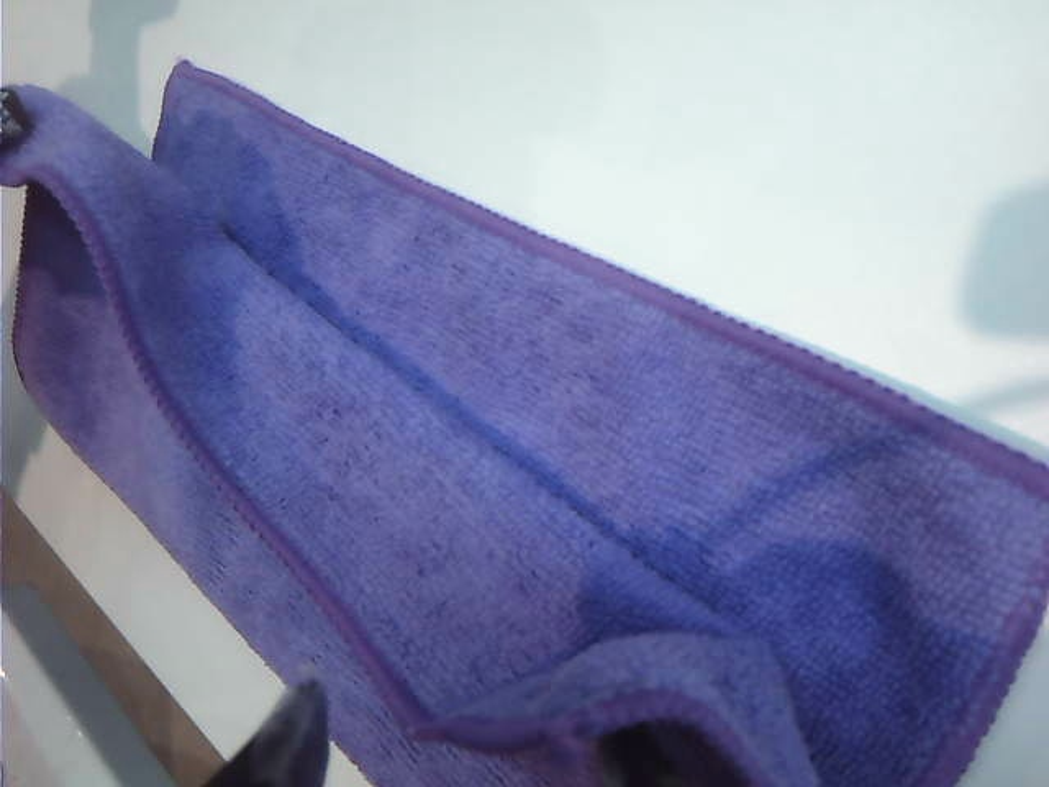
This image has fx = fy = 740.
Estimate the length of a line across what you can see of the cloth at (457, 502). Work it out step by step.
Physical size ≈ 14.1 cm
Opposite edges: (344, 751), (572, 250)
Apparent size = √((572 − 344)² + (751 − 250)²) = 550 px
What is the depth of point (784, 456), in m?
0.143
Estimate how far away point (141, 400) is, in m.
0.257
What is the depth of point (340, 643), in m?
0.196
